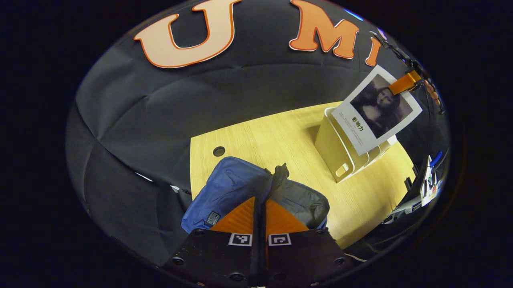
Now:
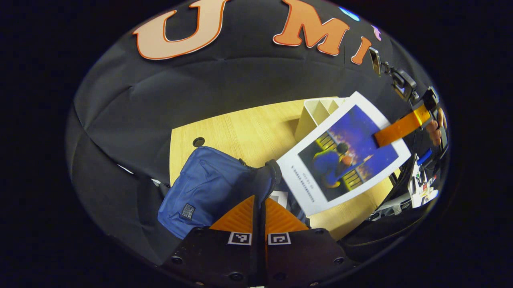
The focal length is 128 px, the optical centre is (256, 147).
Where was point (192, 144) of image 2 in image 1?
[213, 153]
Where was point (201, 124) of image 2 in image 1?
[220, 132]
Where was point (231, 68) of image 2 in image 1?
[249, 76]
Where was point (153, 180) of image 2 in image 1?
[172, 186]
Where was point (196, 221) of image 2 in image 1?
hidden
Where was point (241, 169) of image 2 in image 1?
[265, 178]
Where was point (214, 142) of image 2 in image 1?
[234, 151]
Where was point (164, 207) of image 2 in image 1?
[188, 215]
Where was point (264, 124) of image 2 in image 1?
[284, 132]
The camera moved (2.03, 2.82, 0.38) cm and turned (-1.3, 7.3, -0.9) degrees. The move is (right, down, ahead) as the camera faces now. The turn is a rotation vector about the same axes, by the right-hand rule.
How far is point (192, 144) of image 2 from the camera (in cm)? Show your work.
Match in image 1: (213, 153)
Lens distortion: small
Without the rotation = (213, 153) rotated by (1.3, -7.3, 0.9) degrees = (194, 149)
Shift in y = 149 - 144 = 5 px, too small to triangulate
Depth by eye: about 52.7 cm
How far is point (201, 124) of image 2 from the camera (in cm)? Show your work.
Match in image 1: (220, 132)
Lens distortion: too large to triangulate
Depth by eye: about 59.3 cm
